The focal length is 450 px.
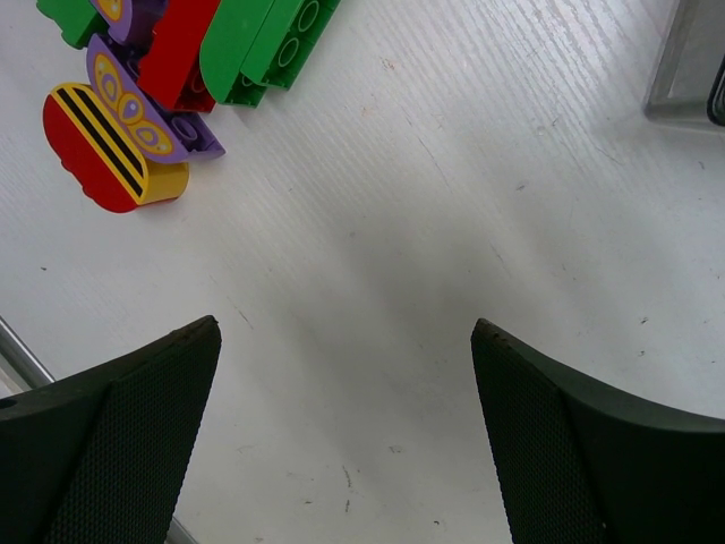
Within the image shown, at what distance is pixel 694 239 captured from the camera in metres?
0.183

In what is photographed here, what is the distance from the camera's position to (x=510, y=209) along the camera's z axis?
7.77 inches

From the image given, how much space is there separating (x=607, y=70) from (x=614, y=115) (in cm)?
1.7

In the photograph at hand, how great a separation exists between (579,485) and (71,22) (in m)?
0.245

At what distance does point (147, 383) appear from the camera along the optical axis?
0.102m

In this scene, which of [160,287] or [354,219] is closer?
[354,219]

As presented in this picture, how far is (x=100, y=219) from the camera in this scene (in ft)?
0.829

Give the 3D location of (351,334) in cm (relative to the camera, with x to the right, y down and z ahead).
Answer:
(-0.6, 3.0, 23.6)

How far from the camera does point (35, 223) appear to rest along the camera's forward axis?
0.265 metres

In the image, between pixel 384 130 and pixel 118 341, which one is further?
pixel 118 341

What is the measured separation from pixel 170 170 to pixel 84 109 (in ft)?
0.143

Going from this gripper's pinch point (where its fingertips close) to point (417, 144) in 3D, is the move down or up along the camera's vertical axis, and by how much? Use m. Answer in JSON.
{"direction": "up", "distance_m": 0.077}

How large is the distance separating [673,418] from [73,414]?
0.099 metres

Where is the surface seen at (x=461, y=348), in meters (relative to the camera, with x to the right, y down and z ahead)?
(0.050, 0.035, 0.223)

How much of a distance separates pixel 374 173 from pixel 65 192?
0.183m

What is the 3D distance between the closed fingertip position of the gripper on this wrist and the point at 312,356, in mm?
102

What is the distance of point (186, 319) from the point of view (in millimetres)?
259

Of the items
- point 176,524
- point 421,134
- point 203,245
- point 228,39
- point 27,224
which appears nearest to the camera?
point 228,39

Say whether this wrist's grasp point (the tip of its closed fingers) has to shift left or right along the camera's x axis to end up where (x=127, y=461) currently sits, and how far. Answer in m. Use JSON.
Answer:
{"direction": "left", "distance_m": 0.044}

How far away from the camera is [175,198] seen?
0.765 feet

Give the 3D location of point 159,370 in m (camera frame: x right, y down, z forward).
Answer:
(-0.049, 0.022, 0.107)

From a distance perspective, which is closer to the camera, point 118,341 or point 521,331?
point 521,331

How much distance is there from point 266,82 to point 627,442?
0.577 feet

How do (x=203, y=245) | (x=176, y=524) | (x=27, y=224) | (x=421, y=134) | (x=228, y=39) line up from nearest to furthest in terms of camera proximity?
(x=228, y=39), (x=421, y=134), (x=203, y=245), (x=27, y=224), (x=176, y=524)

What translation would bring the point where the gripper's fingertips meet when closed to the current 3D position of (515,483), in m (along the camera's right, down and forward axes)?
(0.044, 0.033, -0.042)

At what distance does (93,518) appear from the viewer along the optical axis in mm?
82

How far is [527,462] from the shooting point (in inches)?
3.92
